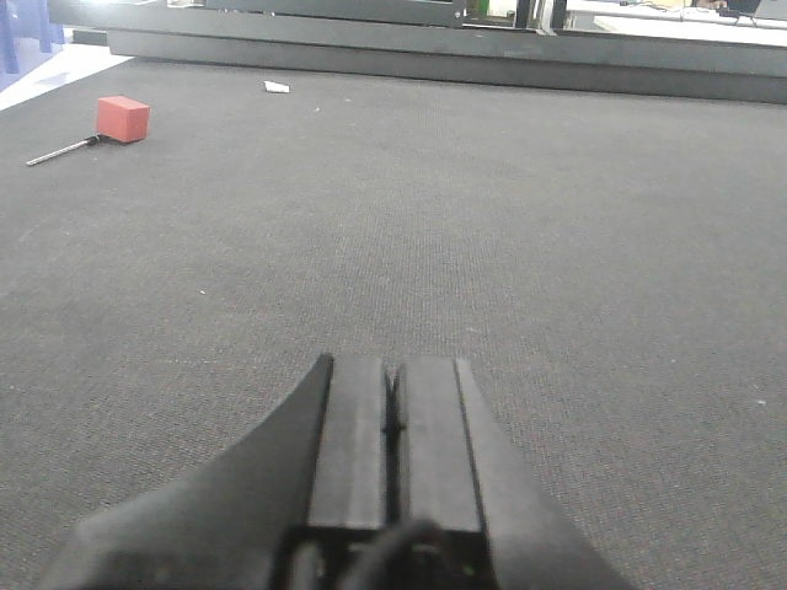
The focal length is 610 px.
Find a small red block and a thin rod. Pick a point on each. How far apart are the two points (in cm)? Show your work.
Small red block: at (123, 117), depth ≈ 58.2 cm
Thin rod: at (55, 154), depth ≈ 55.3 cm
Offset in the image plane ≈ 6.3 cm
Depth offset = 58.2 - 55.3 = 2.9 cm
Total distance = √(offset in the image plane² + depth offset²) = √(6.3² + 2.9²) = 6.9 cm
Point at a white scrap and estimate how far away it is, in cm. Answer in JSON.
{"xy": [276, 86], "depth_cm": 87.4}
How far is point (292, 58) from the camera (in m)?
1.02
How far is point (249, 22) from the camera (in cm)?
100.6
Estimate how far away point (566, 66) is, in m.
1.00
